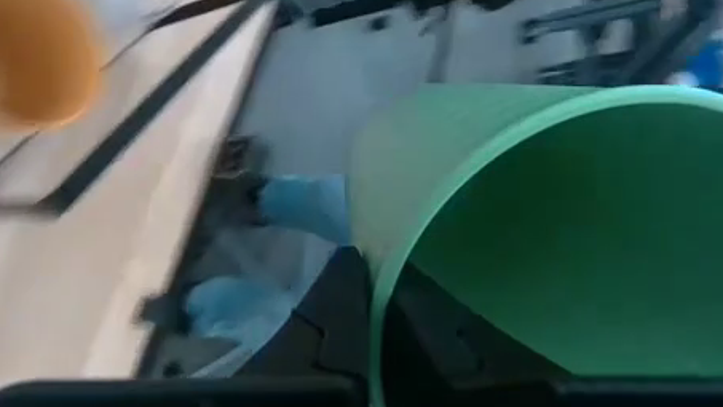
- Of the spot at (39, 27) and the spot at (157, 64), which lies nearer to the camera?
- The spot at (39, 27), by the look of it.
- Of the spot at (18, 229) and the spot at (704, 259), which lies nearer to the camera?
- The spot at (704, 259), by the look of it.
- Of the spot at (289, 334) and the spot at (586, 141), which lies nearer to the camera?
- The spot at (289, 334), by the look of it.
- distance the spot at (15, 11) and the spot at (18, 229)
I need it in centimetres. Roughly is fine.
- Best guess: 17 cm.
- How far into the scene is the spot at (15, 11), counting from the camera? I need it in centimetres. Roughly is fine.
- Around 25 cm.
